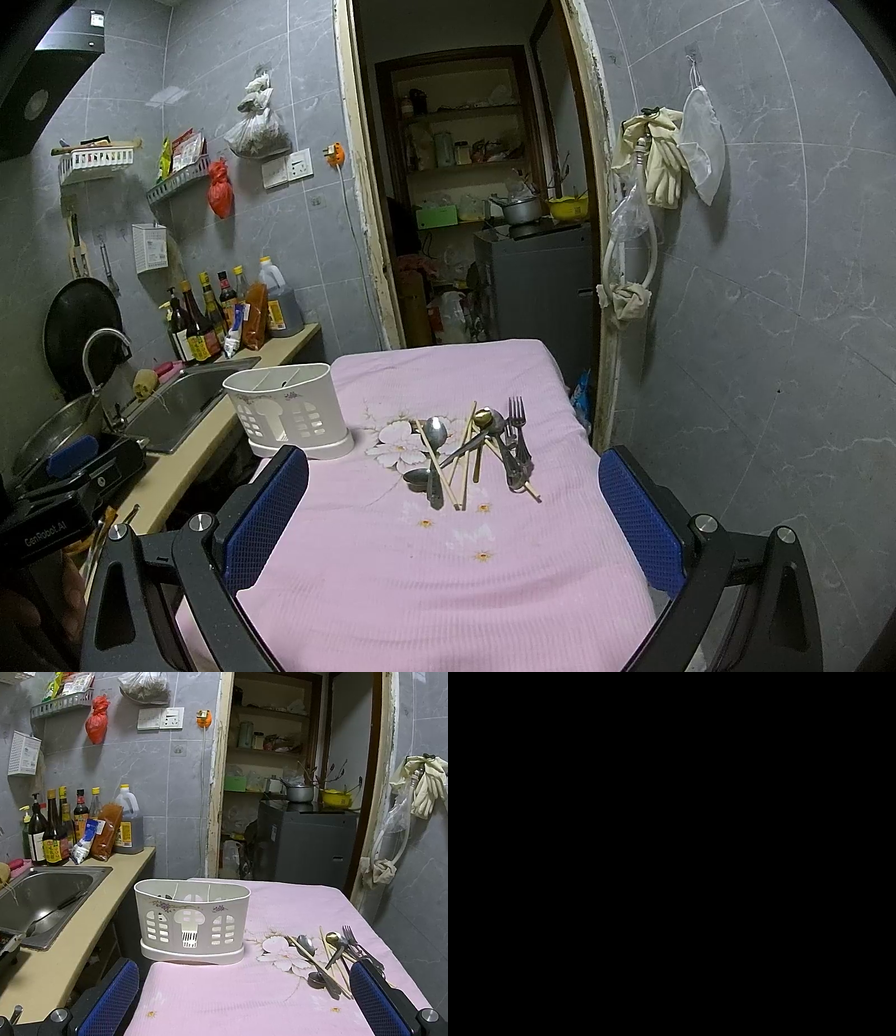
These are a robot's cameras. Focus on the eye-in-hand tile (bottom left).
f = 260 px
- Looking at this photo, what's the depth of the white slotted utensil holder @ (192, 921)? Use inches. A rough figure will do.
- 15 in
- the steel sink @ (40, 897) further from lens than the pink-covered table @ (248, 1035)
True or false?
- True
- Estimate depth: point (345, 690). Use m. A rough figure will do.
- 1.50 m
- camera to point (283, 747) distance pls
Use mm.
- 2123 mm
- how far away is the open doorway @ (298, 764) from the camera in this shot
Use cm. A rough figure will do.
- 217 cm
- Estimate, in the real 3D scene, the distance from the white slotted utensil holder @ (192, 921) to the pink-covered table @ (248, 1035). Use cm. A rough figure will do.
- 19 cm
